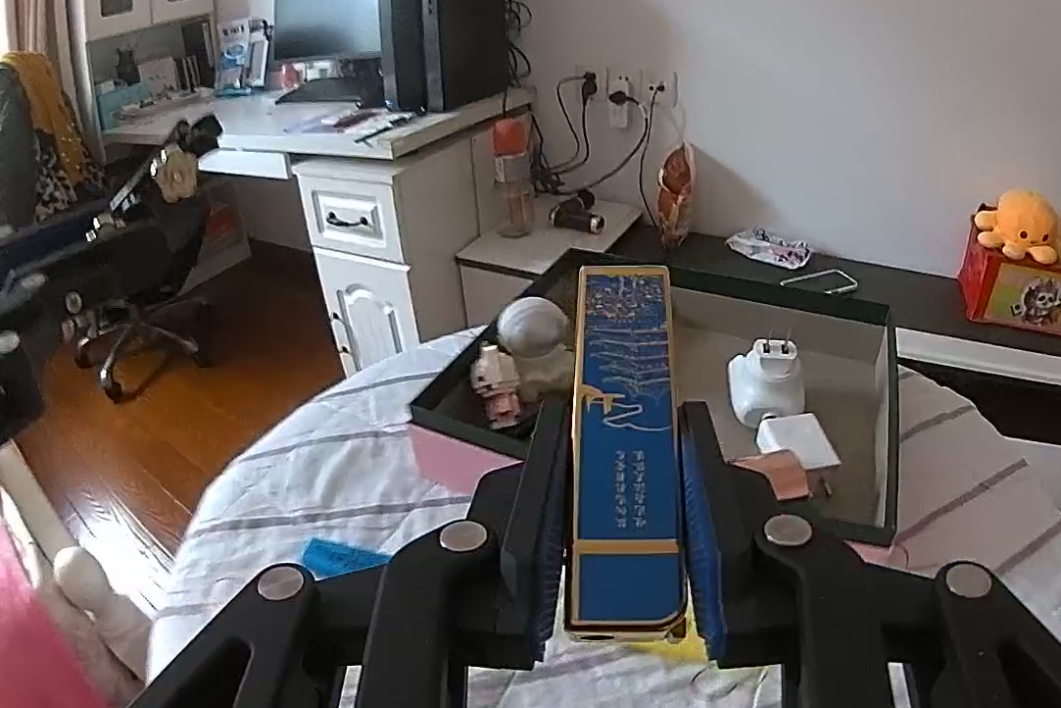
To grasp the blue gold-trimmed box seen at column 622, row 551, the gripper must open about 0.7 inches.
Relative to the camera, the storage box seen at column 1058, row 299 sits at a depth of 39.7 inches.
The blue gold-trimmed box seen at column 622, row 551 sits 3.4 inches from the camera.
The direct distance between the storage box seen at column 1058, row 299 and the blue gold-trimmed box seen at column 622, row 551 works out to 51.0 inches.
